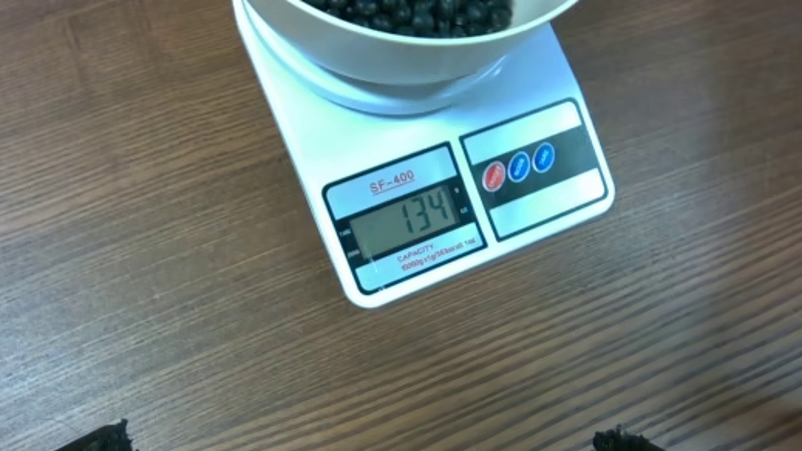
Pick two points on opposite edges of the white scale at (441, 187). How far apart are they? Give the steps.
True size ≈ 14.9 cm
Edges: (292, 159), (561, 52)
Size in the image = √((561 − 292)² + (159 − 52)²) = 289 px
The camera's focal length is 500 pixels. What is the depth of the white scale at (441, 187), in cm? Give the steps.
Depth = focal length × true size / size in the image = 500 × 14.9 / 289 = 25.8 cm
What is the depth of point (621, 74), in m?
0.288
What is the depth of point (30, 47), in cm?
24.4
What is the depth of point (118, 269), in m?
0.239
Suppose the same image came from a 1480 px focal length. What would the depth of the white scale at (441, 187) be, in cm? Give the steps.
Depth = focal length × true size / size in the image = 1480 × 14.9 / 289 = 76.3 cm
